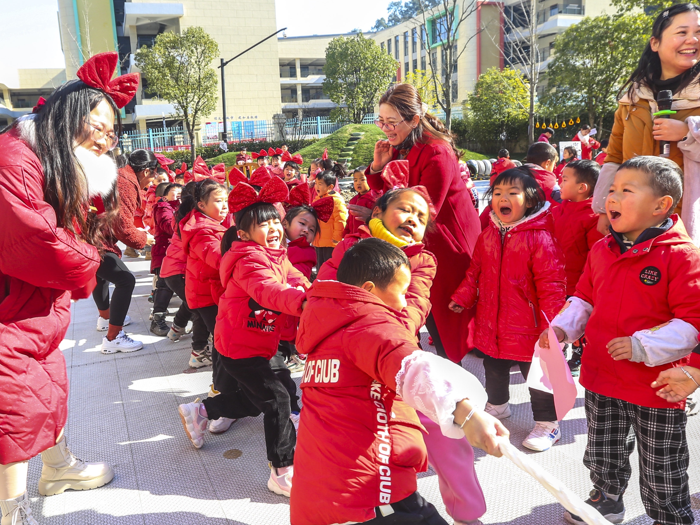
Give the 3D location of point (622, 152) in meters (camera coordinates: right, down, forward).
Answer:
(1.40, -0.57, 2.77)

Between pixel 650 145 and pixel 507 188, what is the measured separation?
0.69m

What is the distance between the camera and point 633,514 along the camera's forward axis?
85.4 inches

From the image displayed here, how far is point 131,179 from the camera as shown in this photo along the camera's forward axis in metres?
5.13

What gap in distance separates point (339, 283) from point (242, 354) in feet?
4.08

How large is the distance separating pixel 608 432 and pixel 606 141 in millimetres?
21778

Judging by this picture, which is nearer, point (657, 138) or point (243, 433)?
point (657, 138)

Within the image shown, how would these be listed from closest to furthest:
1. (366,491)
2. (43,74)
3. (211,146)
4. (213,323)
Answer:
(366,491) < (213,323) < (211,146) < (43,74)

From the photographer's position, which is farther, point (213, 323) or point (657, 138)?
point (213, 323)

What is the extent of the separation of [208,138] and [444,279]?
90.7ft

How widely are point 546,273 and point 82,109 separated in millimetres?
2162

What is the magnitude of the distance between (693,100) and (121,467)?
131 inches

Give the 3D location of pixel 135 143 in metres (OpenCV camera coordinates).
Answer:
(-10.01, -5.53, 25.33)

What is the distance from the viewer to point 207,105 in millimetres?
22684

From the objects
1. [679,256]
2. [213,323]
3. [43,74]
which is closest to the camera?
[679,256]

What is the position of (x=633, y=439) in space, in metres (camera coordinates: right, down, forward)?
(1.17, 0.73, 2.19)

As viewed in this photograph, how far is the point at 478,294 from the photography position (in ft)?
9.61

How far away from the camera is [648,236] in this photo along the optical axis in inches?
72.4

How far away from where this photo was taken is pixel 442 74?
65.7 ft

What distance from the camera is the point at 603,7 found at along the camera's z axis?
36.0 metres

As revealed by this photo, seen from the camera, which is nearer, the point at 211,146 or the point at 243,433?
the point at 243,433

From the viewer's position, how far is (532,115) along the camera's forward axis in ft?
65.3

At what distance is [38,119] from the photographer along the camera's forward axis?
1.98 meters
